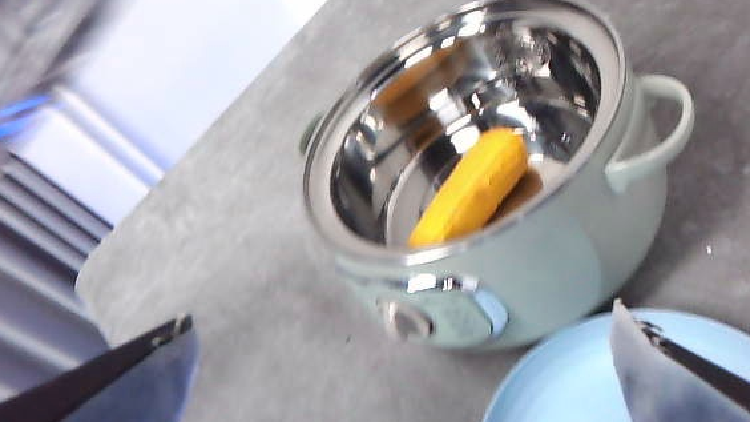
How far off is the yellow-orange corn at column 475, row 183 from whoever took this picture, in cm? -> 42.5 cm
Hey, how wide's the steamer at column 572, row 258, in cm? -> 23.0 cm
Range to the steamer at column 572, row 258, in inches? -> 14.2 in
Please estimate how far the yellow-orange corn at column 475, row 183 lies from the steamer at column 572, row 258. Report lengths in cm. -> 9.5 cm
